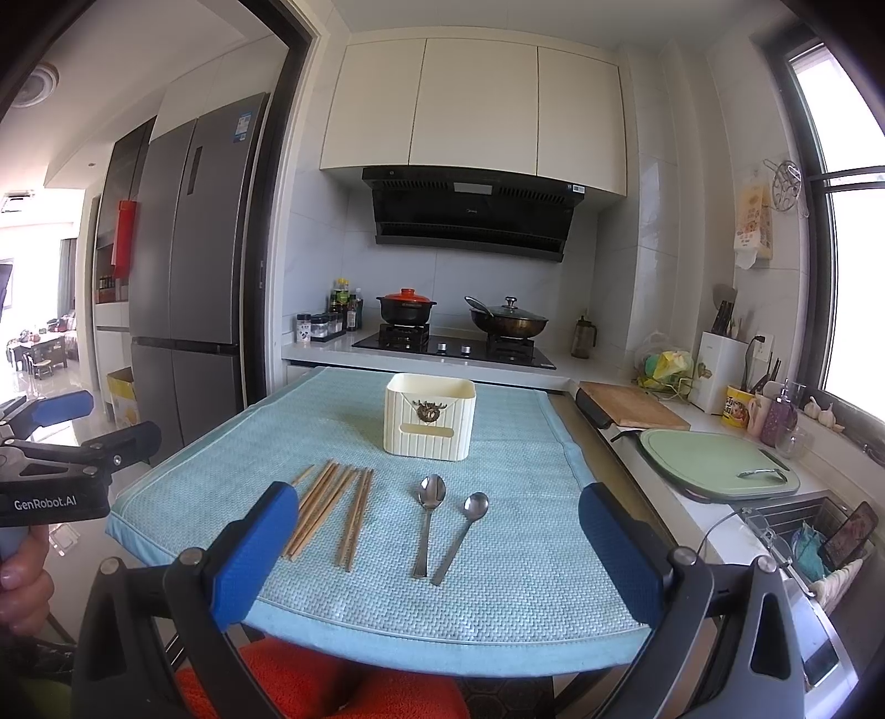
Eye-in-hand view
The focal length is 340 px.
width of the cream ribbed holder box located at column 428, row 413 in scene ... 15.7 centimeters.
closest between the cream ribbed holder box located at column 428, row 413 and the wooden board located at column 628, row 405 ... The cream ribbed holder box.
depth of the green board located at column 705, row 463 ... 47.4 centimeters.
